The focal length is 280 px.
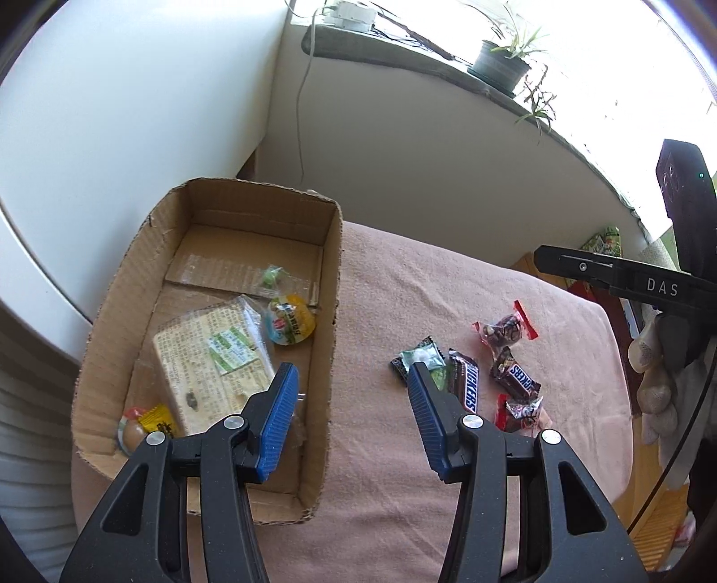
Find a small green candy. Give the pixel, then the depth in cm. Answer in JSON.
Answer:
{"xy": [271, 276], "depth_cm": 23.7}

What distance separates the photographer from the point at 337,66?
43.7 centimetres

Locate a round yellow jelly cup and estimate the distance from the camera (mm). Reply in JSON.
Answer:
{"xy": [291, 323], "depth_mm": 217}

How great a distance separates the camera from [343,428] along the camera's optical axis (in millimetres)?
203

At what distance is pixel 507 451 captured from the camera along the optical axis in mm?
64

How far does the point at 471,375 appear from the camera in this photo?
0.24 metres

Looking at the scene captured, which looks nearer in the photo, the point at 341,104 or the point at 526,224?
the point at 341,104

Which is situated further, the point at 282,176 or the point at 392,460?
the point at 282,176

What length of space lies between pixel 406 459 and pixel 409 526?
63 mm

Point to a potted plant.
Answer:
(502, 63)

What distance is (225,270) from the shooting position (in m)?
0.24

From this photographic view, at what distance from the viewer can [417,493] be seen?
0.18 m

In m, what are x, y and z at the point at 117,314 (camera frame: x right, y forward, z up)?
(-0.178, 0.151, -0.012)

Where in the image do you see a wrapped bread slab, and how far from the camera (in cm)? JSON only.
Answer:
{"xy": [211, 363], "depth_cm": 16.6}

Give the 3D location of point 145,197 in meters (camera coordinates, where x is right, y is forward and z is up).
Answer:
(-0.225, 0.221, 0.108)

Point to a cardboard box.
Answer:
(330, 287)

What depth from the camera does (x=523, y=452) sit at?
61 millimetres

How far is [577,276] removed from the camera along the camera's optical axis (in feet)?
0.41

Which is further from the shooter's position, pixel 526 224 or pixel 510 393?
pixel 526 224

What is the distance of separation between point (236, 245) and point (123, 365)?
0.16 m

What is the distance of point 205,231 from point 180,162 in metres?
0.12

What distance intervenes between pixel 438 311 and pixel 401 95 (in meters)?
0.51

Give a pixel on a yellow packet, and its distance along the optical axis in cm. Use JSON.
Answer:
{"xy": [157, 419], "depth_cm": 14.7}
